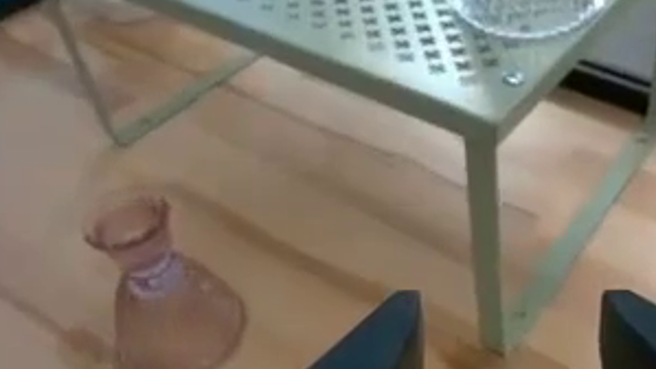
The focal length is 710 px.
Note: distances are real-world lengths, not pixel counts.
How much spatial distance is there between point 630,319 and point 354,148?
413 millimetres

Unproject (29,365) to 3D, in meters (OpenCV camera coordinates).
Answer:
(-0.154, 0.096, 0.407)

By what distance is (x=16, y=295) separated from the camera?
446 mm

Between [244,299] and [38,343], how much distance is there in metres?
0.11

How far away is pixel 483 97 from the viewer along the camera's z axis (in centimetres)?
27.4

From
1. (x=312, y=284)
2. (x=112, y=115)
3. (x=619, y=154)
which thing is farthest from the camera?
(x=112, y=115)

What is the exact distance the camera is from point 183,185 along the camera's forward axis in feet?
1.63

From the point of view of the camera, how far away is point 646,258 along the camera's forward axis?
0.39 meters

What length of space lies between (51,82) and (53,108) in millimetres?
40

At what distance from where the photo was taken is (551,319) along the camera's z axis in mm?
370

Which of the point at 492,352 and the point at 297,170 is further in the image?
the point at 297,170

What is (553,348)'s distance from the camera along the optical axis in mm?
357

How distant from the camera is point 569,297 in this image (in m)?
0.38

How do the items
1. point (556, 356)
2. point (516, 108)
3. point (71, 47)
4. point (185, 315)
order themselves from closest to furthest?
point (516, 108)
point (556, 356)
point (185, 315)
point (71, 47)

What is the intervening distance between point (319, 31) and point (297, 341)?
0.16 metres

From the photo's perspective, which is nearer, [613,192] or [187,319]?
[187,319]

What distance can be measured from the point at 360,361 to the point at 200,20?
301 millimetres

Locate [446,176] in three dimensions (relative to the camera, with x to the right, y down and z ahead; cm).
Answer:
(7.9, -0.5, 46.3)

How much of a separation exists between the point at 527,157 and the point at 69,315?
29.3 centimetres

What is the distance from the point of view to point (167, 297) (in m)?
0.37

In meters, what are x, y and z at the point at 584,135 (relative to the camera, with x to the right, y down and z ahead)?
(0.178, -0.035, 0.473)

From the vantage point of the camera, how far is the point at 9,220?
49.6 cm
